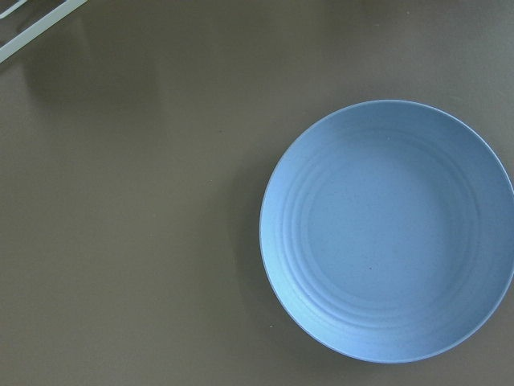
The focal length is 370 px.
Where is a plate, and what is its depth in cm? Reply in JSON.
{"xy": [389, 229], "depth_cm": 34.5}
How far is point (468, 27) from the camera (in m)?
0.35
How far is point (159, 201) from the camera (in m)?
0.34
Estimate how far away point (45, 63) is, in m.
0.35
